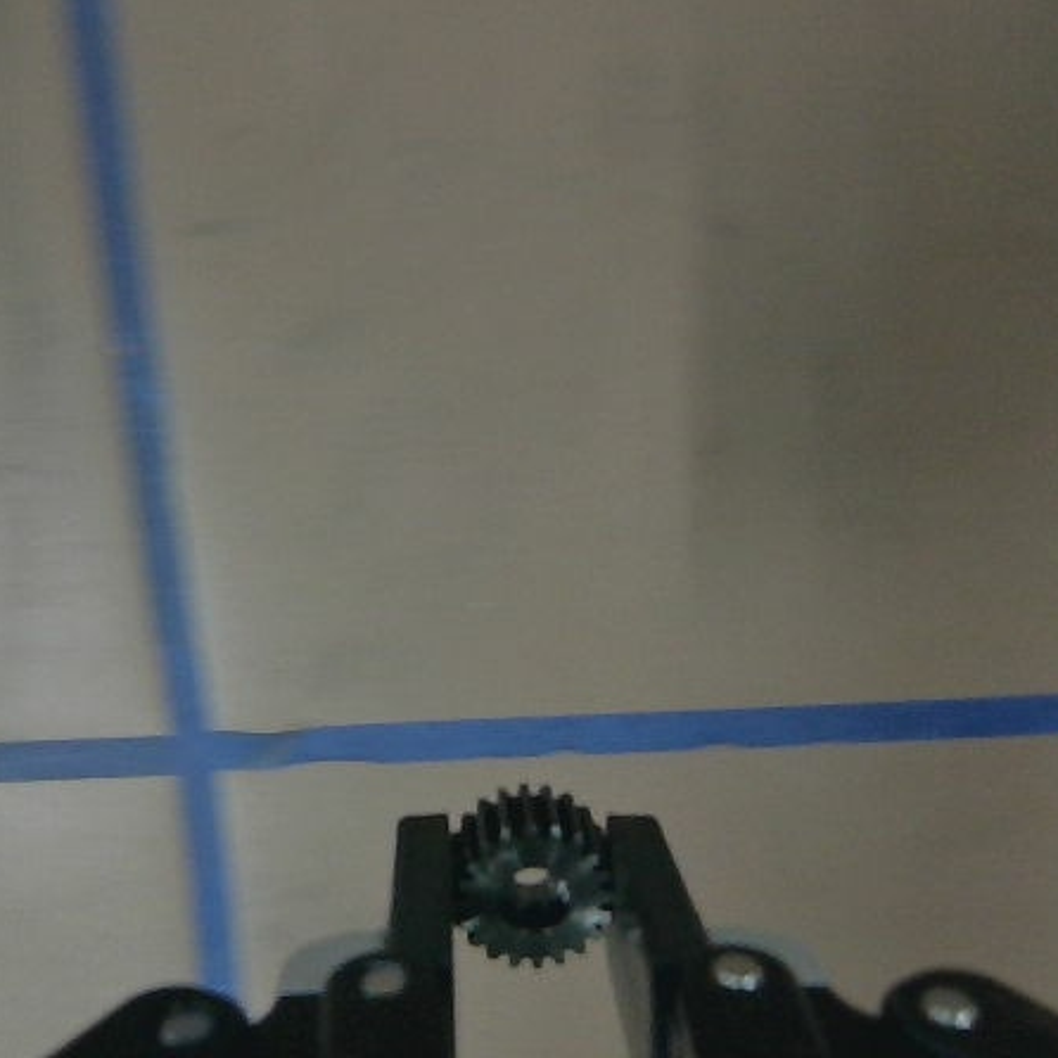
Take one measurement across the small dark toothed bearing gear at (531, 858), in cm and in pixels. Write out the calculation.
Real span ≈ 2.3 cm
Endpoints: (527, 788), (538, 966)
Span in pixels = √((538 − 527)² + (966 − 788)²) = 178 px
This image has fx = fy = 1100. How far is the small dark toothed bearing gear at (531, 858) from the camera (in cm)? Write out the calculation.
Depth = focal length × real span ÷ span in pixels = 1100 × 2.3 ÷ 178 = 14.2 cm
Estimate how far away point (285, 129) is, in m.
0.228
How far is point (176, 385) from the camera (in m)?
0.238
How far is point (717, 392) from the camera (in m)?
0.239
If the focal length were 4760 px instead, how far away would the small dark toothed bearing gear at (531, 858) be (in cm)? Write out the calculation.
Depth = focal length × real span ÷ span in pixels = 4760 × 2.3 ÷ 178 = 61.5 cm
